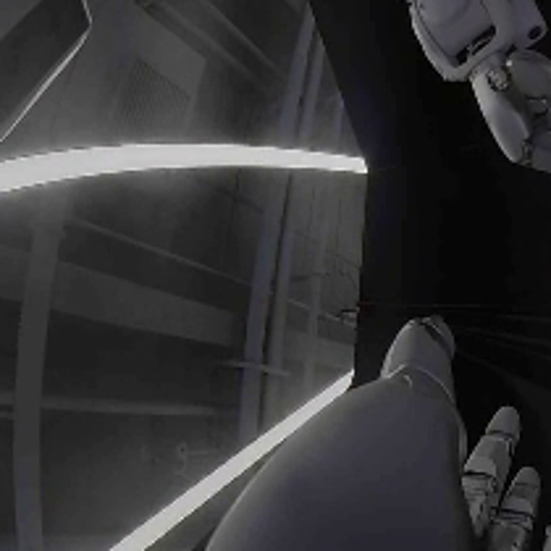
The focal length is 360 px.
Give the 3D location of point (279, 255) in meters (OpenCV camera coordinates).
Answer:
(0.027, -0.117, 2.748)

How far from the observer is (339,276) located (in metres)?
3.008

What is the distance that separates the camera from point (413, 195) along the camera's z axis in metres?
1.443

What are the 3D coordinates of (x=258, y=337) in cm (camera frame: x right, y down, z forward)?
(-12.4, 34.1, 257.0)

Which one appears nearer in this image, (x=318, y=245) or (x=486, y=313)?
(x=486, y=313)

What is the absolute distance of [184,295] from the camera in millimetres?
2389

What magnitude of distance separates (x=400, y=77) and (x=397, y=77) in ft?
0.038

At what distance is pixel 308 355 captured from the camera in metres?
2.776

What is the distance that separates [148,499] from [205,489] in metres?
0.882

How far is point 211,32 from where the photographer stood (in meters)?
2.676

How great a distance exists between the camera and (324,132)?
10.461 feet

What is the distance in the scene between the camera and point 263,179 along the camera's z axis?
2.827 meters

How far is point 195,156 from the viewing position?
1.746 metres

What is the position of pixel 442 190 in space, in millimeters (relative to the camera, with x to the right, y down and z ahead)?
(636, -290, 1319)

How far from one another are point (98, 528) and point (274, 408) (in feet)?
4.473

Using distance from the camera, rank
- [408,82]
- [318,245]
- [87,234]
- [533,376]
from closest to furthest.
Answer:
1. [533,376]
2. [408,82]
3. [87,234]
4. [318,245]

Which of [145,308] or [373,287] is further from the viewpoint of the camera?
[145,308]

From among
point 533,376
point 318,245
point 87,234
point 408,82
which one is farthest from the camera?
point 318,245

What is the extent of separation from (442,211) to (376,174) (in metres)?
0.440

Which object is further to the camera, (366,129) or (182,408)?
(182,408)

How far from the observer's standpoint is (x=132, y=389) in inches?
83.42

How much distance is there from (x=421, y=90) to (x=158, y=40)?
1.939 meters

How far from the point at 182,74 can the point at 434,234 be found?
2070 mm
